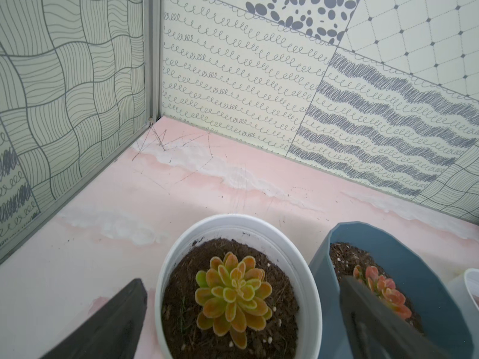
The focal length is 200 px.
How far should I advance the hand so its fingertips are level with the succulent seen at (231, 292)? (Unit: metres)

0.04 metres.

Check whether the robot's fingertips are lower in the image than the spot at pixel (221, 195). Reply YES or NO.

YES.

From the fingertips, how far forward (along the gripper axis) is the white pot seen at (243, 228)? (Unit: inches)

Around 4 inches forward.

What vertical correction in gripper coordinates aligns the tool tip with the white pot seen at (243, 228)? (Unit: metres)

It's 0.06 metres down.

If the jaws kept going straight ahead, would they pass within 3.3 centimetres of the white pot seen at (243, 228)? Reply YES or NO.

NO

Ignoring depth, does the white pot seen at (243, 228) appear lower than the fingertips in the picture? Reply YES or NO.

NO.

